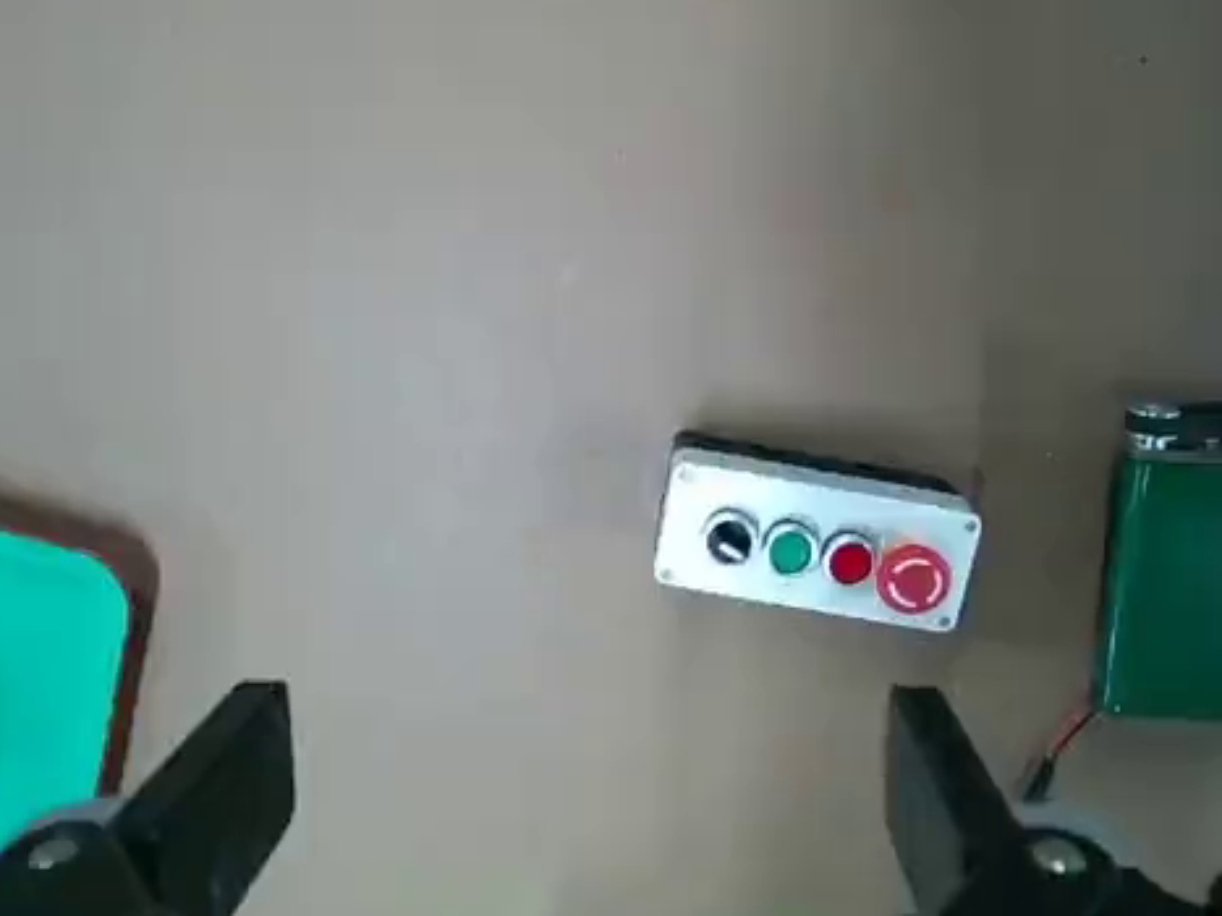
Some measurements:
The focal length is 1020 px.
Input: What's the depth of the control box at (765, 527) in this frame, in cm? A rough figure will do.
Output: 55
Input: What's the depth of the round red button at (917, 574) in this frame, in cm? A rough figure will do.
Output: 54
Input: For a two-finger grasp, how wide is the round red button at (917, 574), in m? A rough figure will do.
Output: 0.04
